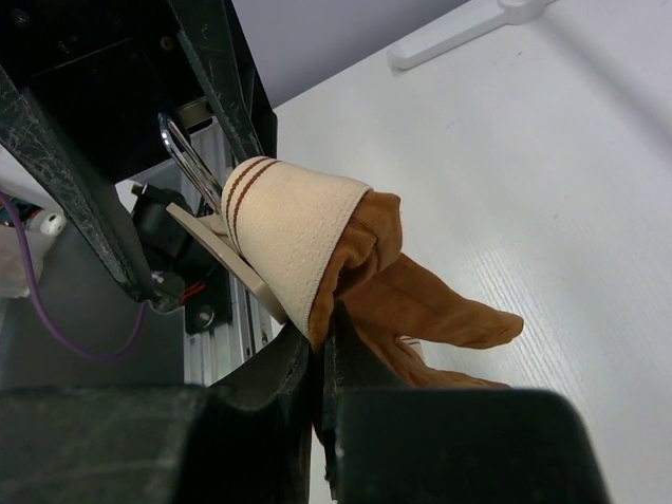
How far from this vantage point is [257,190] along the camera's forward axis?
109 millimetres

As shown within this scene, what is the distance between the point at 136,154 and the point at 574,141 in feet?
1.43

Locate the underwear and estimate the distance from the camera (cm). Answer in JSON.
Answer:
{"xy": [421, 301], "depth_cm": 15.2}

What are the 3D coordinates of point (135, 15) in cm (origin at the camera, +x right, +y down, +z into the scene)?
(-7.2, -8.6, 15.0)

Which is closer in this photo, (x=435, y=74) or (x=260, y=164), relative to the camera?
(x=260, y=164)

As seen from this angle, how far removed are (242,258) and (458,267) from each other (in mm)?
353

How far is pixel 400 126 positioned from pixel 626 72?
254 mm

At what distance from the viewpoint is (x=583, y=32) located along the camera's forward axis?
49.8 cm

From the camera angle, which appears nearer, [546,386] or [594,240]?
[546,386]

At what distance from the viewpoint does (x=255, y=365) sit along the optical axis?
3.48 inches

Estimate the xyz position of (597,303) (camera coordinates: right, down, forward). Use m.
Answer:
(0.230, 0.046, 0.363)

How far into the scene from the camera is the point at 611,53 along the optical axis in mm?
468

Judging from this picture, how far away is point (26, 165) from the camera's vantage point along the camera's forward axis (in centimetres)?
12.4

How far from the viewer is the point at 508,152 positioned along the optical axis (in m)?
0.47

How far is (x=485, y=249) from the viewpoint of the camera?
0.43 m

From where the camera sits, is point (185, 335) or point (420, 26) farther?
point (420, 26)

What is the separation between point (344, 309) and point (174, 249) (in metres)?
0.40

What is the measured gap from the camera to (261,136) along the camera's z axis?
177 millimetres
